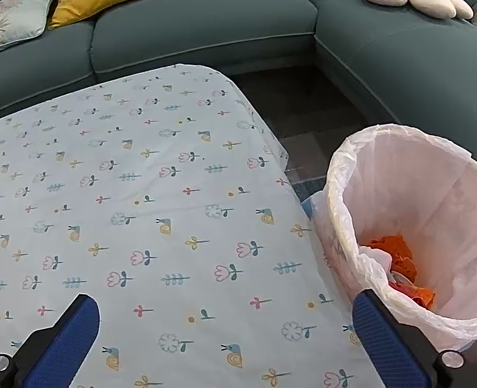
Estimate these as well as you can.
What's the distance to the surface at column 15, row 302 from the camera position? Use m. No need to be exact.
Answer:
Roughly 0.25m.
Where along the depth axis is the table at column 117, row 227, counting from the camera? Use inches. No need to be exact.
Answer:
Roughly 12in.
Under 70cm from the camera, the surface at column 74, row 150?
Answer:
Yep.
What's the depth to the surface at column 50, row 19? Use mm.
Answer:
Roughly 856mm.
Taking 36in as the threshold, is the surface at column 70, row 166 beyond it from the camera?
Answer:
Nope.
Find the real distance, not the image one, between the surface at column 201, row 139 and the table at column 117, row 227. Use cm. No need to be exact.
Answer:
Roughly 15cm.
